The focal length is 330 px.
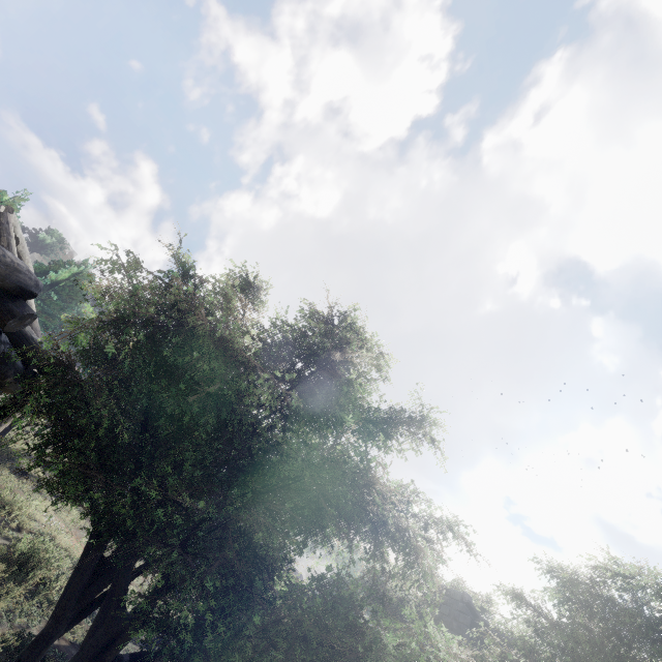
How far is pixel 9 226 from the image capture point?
12.6m

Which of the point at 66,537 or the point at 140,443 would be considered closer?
the point at 140,443

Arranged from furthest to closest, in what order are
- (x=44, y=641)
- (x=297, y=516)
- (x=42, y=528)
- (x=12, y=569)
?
1. (x=42, y=528)
2. (x=12, y=569)
3. (x=44, y=641)
4. (x=297, y=516)

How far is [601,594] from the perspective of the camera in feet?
22.2

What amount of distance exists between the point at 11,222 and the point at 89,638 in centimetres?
1484

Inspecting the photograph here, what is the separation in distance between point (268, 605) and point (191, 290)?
3.54 metres

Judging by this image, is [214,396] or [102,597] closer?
[214,396]

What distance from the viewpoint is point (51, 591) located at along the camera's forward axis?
9.76m

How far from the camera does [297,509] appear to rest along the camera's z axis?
154 inches

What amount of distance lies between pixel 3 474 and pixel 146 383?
16300 mm

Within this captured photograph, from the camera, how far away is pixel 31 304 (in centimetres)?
1594

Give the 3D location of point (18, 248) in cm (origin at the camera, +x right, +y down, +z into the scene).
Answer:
(-1368, -360, 1448)

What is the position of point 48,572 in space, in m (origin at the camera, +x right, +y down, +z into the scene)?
(-8.31, 7.09, 9.72)

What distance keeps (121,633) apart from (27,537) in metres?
10.1

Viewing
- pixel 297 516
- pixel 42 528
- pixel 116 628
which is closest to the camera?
pixel 297 516

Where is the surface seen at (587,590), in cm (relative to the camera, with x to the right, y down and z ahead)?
(519, 525, 671)

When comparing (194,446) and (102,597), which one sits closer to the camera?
(194,446)

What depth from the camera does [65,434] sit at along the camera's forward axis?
573 centimetres

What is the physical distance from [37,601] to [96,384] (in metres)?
9.38

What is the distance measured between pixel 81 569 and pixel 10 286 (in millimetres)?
4304

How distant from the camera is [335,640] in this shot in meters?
3.45

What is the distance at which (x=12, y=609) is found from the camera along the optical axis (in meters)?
8.22

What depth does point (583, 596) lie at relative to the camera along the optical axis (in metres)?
7.05
